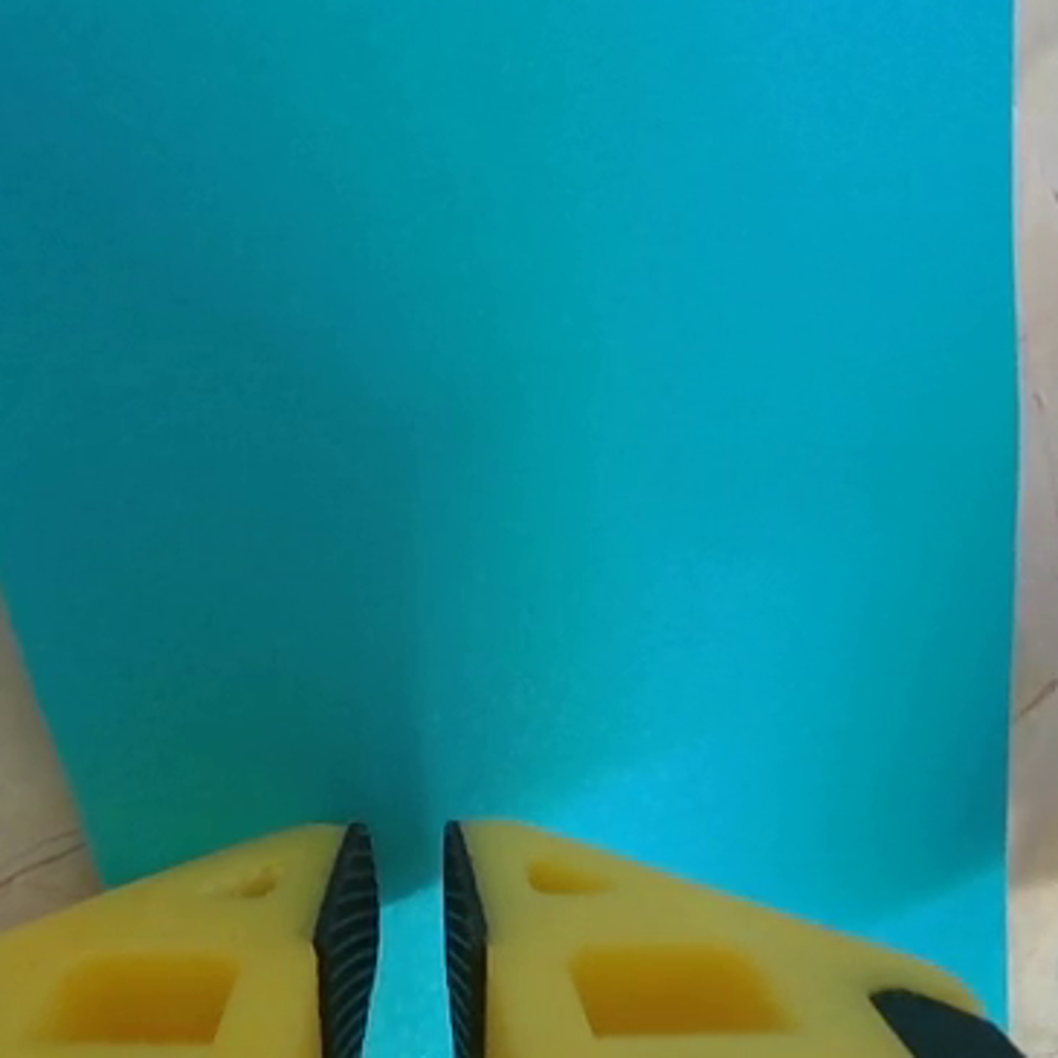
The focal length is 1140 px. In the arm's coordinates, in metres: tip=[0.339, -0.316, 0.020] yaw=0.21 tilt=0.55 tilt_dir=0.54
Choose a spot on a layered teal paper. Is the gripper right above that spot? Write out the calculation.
Layered teal paper: at (442, 175)
Where the gripper would land: (387, 865)
Offset right in the image ~ 0.004 m
Offset up in the image ~ 0.055 m
Image right, in the arm's axes = (cos(yaw), sin(yaw)) = (cos(0.21), sin(0.21)) = (0.978, 0.208)
Image up, in the arm's axes = (-sin(yaw), cos(yaw)) = (-0.208, 0.978)
Move = offset right * image right + offset up * image up = 0.004 * (0.978, 0.208) + 0.055 * (-0.208, 0.978) = (-0.008, 0.055) m
Target = tip + move = (0.339, -0.316) + (-0.008, 0.055) = (0.331, -0.261) m
Length of the move = sqrt((-0.008)**2 + 0.055**2) = 0.056 m
Lined up (within 0.02 m)? 0.056 >= 0.02, so no
